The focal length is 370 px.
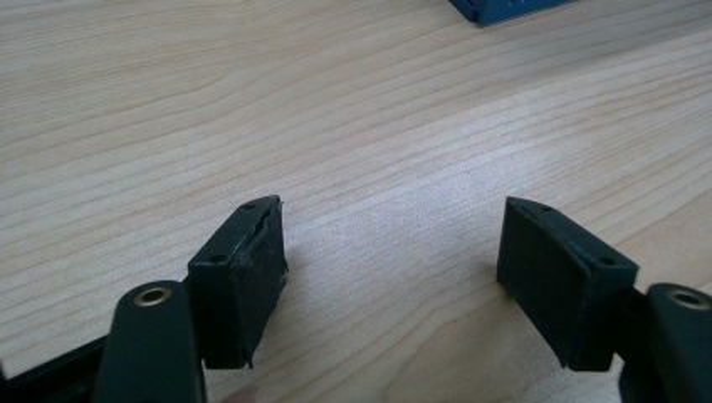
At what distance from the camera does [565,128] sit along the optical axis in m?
0.134

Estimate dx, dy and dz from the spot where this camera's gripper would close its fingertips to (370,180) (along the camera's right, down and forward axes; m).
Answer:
(-0.005, -0.015, 0.010)

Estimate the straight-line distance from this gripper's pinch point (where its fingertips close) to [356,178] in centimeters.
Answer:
2.1

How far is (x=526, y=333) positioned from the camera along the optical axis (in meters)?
0.098

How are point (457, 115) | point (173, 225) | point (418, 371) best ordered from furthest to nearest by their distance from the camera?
point (457, 115), point (173, 225), point (418, 371)

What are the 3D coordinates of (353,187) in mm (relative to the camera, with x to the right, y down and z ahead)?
(-1, -5, 122)

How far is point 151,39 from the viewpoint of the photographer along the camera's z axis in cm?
16.2

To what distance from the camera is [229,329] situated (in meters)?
0.066

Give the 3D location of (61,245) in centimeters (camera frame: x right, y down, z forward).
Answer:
(-9.1, 1.4, 11.2)

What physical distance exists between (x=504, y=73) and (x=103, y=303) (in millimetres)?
163

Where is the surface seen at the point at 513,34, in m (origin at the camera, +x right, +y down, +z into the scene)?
(0.070, -0.075, 0.162)

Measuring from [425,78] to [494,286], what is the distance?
0.286 ft

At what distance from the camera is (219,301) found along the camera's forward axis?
65 mm

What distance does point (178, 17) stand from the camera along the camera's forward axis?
0.559ft

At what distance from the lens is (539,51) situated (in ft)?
0.512

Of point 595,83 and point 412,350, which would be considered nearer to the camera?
point 412,350

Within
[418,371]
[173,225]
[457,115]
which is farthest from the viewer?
[457,115]

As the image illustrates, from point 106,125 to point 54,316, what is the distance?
0.071m

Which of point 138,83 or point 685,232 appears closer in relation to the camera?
point 685,232

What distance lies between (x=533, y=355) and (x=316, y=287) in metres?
0.061

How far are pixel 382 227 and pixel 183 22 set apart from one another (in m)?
0.138

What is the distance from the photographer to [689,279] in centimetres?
10.6

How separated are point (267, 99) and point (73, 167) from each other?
72mm

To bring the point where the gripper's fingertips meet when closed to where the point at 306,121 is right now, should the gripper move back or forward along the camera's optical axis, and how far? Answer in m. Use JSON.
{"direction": "forward", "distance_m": 0.023}

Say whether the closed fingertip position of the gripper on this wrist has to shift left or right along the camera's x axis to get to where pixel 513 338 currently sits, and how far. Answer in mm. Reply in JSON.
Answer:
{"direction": "right", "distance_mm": 33}

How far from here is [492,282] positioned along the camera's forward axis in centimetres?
10.5
